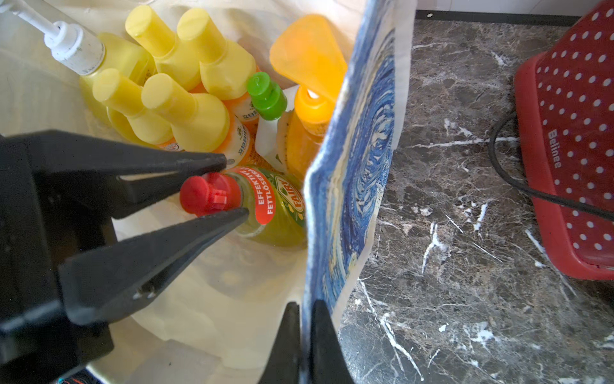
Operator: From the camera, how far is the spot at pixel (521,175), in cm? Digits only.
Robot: 30.3
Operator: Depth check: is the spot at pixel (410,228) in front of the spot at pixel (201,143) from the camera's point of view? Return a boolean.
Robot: false
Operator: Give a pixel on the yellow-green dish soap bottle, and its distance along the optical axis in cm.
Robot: (282,206), 17.7 cm
